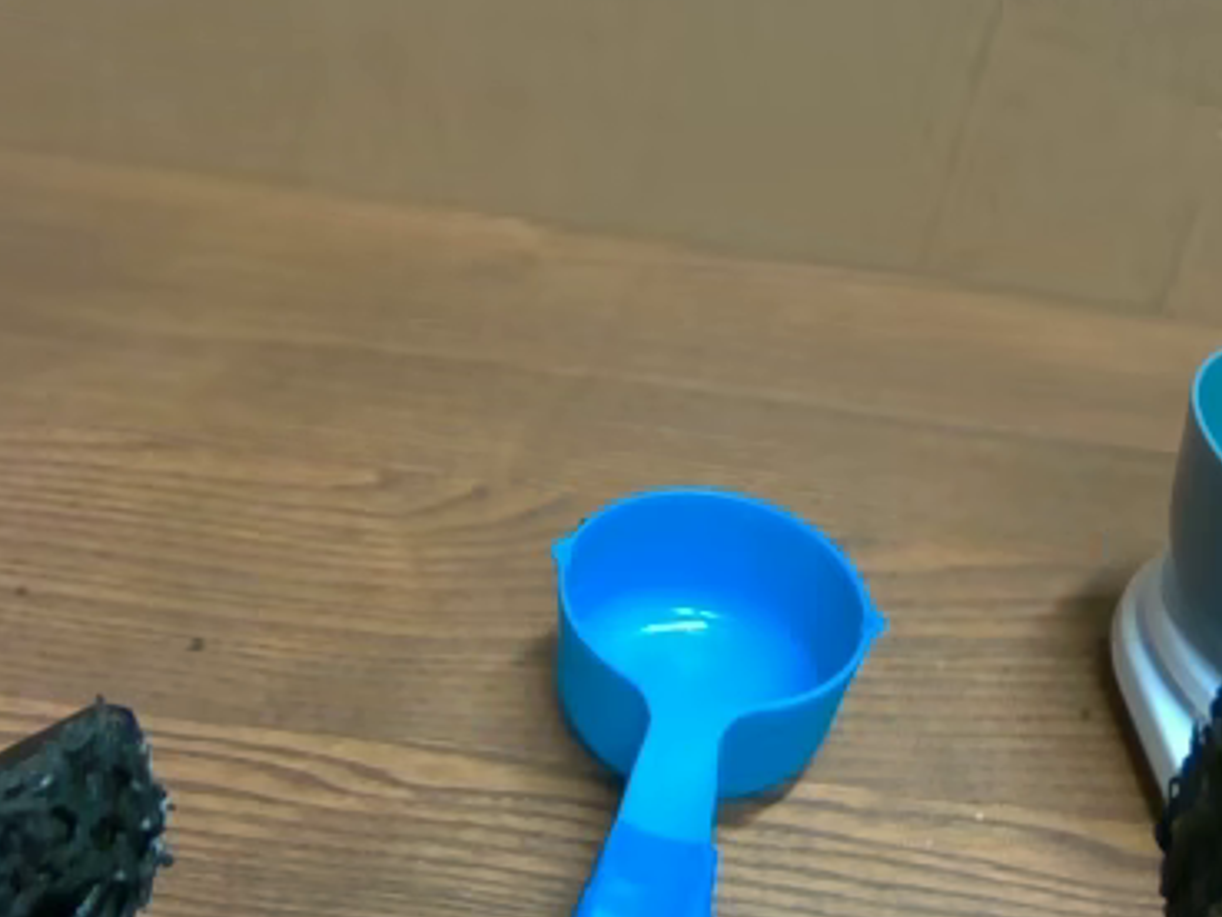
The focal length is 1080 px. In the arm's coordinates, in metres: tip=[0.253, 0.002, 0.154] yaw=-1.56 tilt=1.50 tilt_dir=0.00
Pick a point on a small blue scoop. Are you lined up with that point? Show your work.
Small blue scoop: at (718, 616)
Spot straight below the gripper: below the picture
Gap right in the picture ~ 0.035 m
Gap up in the picture ~ 0.188 m
Picture right, in the arm's axes = (cos(yaw), sin(yaw)) = (cos(-1.56), sin(-1.56)) = (0.011, -1.000)
Picture up, in the arm's axes = (-sin(yaw), cos(yaw)) = (1.000, 0.011)
Move = gap right * picture right + gap up * picture up = 0.035 * (0.011, -1.000) + 0.188 * (1.000, 0.011) = (0.188, -0.033) m
New position = tip + move = (0.253, 0.002) + (0.188, -0.033) = (0.441, -0.031) m
Distance to move = sqrt(0.188**2 + (-0.033)**2) = 0.191 m
Lined up (within 0.02 m)? 0.191 >= 0.02, so no
